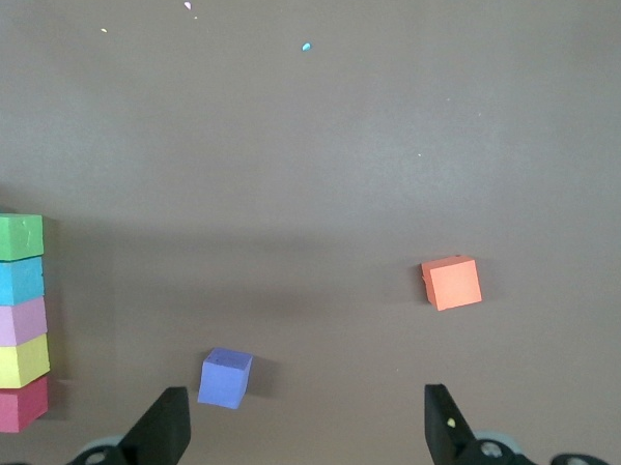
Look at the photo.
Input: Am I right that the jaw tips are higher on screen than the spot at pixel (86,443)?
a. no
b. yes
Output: b
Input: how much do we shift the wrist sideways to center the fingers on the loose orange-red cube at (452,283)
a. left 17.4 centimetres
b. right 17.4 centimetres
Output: b
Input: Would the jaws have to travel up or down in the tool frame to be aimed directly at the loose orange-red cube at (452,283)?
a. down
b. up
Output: a
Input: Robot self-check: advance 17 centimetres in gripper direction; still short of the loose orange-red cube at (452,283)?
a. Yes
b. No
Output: a
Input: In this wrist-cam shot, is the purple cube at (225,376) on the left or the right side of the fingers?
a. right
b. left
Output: b
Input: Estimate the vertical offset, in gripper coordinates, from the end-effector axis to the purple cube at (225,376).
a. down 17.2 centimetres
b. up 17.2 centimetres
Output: a
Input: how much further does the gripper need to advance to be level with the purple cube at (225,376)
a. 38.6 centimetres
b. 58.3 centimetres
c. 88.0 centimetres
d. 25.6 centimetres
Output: a
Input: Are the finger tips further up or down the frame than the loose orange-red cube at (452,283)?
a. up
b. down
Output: b
